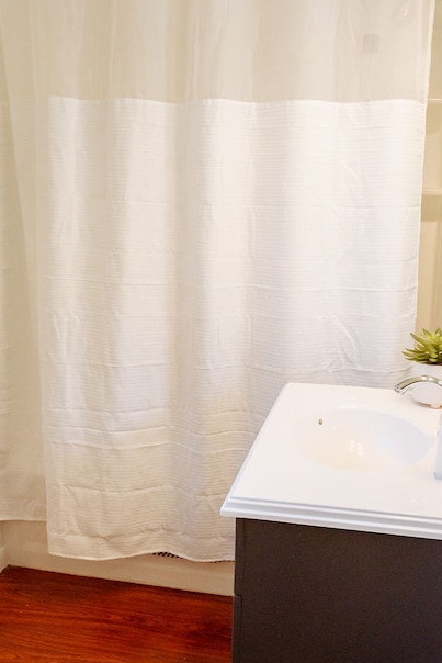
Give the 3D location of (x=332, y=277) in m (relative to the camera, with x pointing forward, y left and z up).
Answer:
(1.89, -0.33, 0.16)

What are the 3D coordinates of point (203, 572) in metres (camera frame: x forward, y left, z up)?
(2.18, 0.06, -0.82)

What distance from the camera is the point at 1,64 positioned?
2.01 meters

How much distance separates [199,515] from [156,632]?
375 millimetres

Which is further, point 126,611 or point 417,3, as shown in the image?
point 126,611

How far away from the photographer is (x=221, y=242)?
1894 mm

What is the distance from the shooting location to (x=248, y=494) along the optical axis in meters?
1.10

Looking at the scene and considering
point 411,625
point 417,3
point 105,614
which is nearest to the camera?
point 411,625

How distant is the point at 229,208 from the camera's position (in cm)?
189

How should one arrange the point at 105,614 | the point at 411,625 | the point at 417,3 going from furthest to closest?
the point at 105,614, the point at 417,3, the point at 411,625

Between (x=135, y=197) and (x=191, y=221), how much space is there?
18 cm

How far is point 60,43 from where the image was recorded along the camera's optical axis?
191 centimetres

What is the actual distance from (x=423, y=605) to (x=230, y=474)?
1.02 metres

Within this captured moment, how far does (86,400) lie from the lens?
6.75 ft

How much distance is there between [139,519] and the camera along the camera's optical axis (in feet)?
6.95

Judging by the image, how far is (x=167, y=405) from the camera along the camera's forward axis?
6.73 feet

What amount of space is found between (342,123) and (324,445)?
926 mm

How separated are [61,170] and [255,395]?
0.90m

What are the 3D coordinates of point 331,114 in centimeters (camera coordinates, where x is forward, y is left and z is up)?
(180, -31, 61)

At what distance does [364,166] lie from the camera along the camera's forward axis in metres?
1.81

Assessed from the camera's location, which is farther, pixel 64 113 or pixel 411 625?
pixel 64 113

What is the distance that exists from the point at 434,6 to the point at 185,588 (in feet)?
6.75

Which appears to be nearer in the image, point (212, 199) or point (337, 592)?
point (337, 592)
